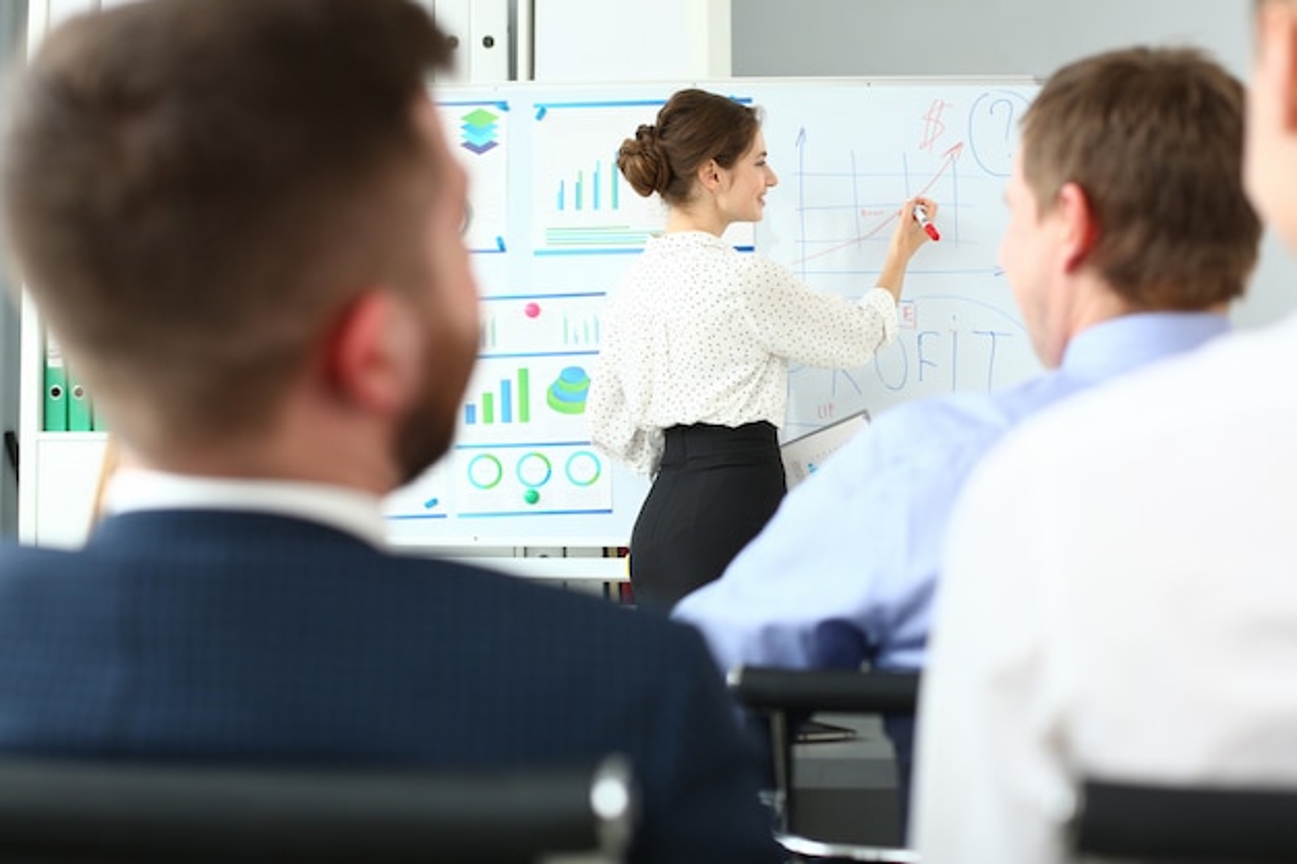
Q: The light blue dress shirt or the clipboard: which one is nearer the camera?
A: The light blue dress shirt
Q: how wide would u say the woman presenting is
I need it in feet.
A: About 1.5 ft
Q: the woman presenting vs the binder on shelf at (54, 388), which is further away
A: The binder on shelf
Q: Give me the range from the camera to the whiteboard. I need it in feet.
A: About 14.6 ft
